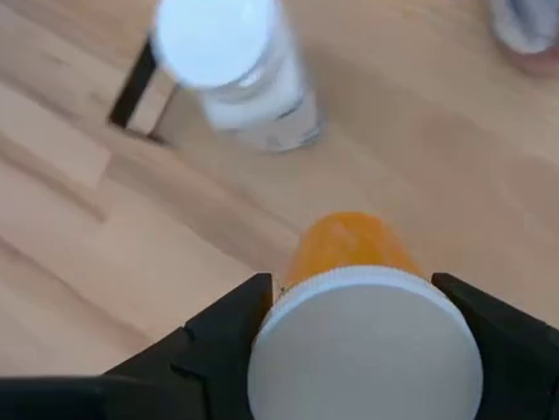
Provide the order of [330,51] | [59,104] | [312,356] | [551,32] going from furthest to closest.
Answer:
[59,104] → [330,51] → [551,32] → [312,356]

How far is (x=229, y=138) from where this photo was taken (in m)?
0.218

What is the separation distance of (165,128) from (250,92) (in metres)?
0.102

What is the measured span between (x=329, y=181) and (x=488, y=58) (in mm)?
94

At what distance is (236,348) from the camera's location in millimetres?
73

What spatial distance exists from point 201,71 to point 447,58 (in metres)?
0.123

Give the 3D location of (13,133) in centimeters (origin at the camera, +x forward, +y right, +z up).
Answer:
(44.5, -26.8, 7.7)

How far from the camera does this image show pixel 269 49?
0.129 meters

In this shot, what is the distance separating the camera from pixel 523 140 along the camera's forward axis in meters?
0.180

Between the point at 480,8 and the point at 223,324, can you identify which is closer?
the point at 223,324

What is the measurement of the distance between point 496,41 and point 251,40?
0.127m

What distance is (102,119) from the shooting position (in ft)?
1.366

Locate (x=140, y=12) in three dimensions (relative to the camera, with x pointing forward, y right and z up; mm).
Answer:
(409, -132, 188)

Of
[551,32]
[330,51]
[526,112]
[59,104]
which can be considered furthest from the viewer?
[59,104]

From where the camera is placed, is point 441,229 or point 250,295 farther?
point 441,229

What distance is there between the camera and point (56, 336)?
0.422 metres

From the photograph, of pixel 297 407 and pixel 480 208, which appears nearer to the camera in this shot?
pixel 297 407

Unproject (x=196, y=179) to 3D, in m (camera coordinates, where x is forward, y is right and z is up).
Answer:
(0.388, -0.075, 0.027)

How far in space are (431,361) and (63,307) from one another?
428 mm

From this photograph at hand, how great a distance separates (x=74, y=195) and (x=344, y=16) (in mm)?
326

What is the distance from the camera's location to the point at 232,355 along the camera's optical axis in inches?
2.79

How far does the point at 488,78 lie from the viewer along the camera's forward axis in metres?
0.186

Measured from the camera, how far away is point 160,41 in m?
0.136
